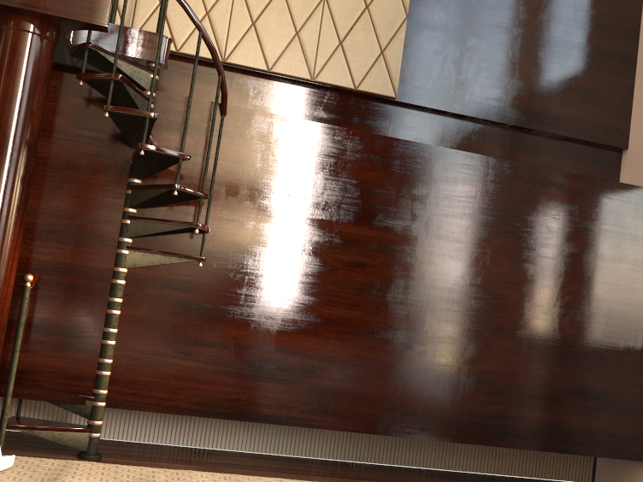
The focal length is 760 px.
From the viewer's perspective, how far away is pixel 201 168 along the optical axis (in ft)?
14.3

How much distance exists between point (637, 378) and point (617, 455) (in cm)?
52

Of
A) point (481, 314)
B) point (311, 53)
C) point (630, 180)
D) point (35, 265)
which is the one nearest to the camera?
point (35, 265)

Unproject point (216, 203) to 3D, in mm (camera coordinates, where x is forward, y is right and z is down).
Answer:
(4352, -599, -213)

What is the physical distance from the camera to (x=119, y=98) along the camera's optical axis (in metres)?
4.10

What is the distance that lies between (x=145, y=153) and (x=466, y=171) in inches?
77.6

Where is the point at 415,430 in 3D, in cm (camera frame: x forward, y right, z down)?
(453, 57, 114)

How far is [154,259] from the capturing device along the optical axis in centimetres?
424

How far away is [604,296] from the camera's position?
192 inches

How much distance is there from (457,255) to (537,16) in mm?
2098

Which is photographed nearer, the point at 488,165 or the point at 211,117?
the point at 211,117

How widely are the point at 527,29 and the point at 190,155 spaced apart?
2909 mm

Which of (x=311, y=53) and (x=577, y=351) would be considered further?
(x=311, y=53)

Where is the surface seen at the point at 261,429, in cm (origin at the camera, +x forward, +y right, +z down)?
(490, -39, 122)

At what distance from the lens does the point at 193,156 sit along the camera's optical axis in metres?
4.34

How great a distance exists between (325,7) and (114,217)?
2.10m

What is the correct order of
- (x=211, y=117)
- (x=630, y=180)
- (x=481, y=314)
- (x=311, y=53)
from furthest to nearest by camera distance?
1. (x=630, y=180)
2. (x=311, y=53)
3. (x=481, y=314)
4. (x=211, y=117)

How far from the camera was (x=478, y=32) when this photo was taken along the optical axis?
17.9ft

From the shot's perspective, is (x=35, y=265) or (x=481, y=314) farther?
(x=481, y=314)

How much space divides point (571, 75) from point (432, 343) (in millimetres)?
2412

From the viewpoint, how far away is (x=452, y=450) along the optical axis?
5.19 metres

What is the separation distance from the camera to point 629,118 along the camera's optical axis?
18.6ft

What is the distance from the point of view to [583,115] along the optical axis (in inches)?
220
